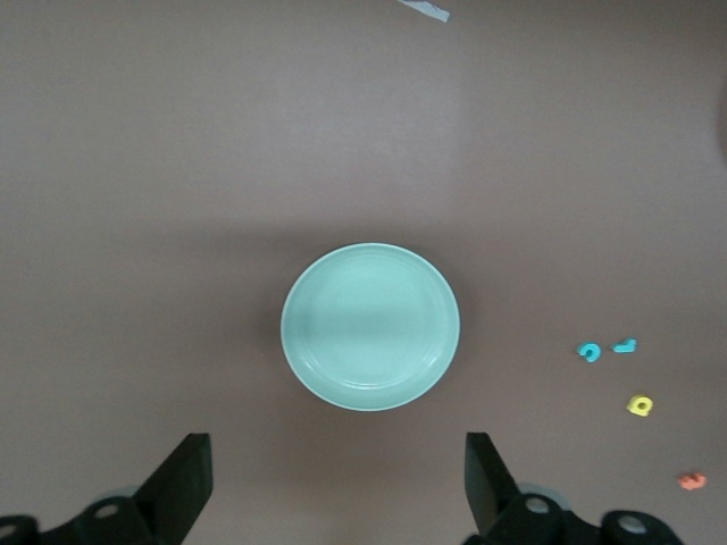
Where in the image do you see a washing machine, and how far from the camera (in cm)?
I can't spot any washing machine.
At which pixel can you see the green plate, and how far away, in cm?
[372, 326], 51.3 centimeters
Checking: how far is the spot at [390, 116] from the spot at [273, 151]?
Approx. 12.9 centimeters.
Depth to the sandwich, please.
I'd need a view that shows the sandwich, and this one doesn't.
